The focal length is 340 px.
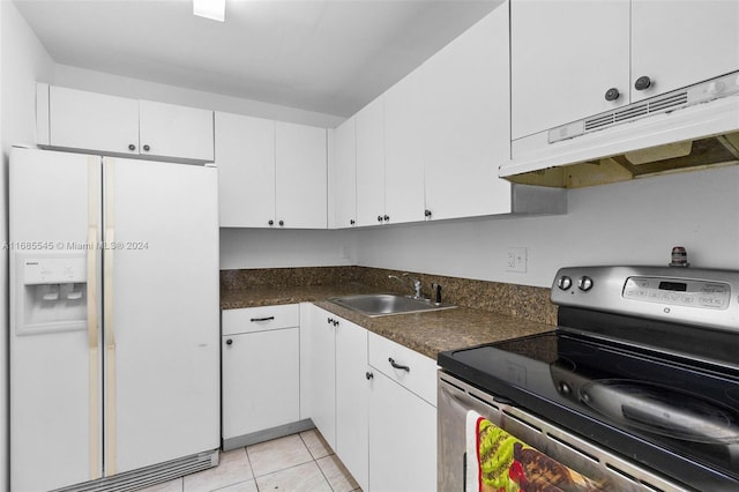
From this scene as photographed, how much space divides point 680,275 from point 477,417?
2.36ft

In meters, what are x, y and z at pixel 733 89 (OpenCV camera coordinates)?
(0.80, -0.34, 0.75)

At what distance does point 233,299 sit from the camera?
2229 millimetres

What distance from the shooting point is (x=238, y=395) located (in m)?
2.11

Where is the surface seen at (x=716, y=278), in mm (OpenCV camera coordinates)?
(927, 88, 914)

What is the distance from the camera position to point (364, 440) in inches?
63.3

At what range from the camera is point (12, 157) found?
5.19ft

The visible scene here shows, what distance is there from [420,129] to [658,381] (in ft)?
4.26

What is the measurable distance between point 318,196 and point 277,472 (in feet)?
5.93

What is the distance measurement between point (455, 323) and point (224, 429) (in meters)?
1.59

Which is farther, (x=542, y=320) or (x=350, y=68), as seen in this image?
(x=350, y=68)

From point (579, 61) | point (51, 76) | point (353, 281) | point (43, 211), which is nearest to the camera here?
point (579, 61)

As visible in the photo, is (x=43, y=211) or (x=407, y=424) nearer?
(x=407, y=424)

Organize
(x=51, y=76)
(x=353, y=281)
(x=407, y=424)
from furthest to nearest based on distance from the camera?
1. (x=353, y=281)
2. (x=51, y=76)
3. (x=407, y=424)

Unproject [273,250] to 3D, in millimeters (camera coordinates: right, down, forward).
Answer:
(-801, 34, 2844)

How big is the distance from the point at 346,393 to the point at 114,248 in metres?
1.40

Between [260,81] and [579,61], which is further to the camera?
[260,81]

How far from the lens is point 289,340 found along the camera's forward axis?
2240 mm

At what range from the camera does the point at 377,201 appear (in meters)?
2.08

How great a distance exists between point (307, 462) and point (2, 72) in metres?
2.50

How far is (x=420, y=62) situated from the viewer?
222 centimetres

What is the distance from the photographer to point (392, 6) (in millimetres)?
1668

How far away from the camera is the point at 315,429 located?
237 centimetres
